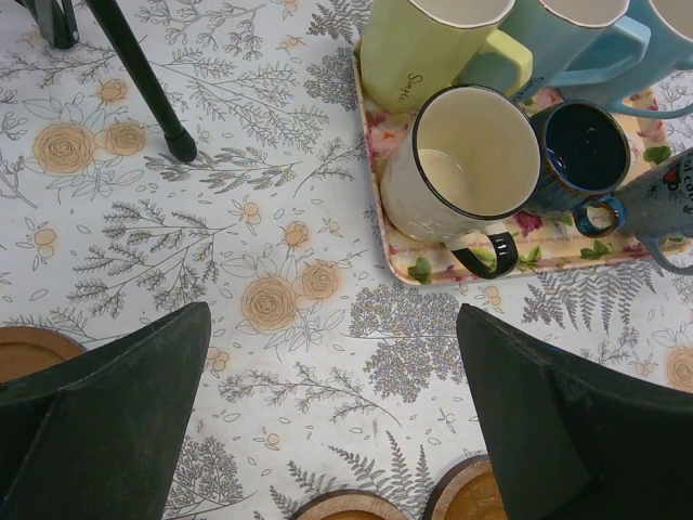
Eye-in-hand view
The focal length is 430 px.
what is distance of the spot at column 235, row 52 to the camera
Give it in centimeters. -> 34.0 cm.
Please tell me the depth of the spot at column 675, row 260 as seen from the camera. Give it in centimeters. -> 39.0 cm.
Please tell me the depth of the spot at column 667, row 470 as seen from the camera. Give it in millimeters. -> 58 mm.
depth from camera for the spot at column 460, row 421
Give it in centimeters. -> 31.8 cm.
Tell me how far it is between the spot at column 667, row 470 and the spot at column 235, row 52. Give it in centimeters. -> 36.8 cm.
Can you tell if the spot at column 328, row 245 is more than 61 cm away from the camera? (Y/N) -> N.
